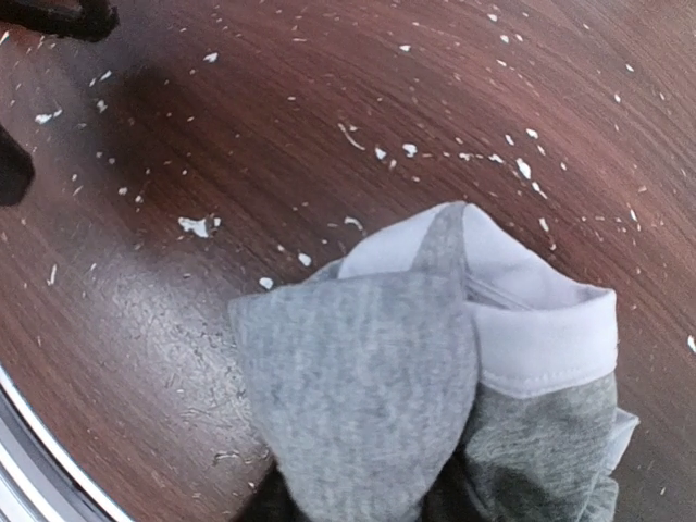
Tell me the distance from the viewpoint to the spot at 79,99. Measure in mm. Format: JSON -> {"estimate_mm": 116}
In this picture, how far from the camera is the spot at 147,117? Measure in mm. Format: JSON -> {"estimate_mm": 115}
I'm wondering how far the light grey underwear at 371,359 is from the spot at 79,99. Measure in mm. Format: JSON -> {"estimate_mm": 154}
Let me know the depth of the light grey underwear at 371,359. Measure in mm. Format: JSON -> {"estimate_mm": 71}
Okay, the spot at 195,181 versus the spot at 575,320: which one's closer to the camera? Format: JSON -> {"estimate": "spot at 575,320"}
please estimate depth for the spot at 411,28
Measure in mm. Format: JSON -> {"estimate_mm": 121}
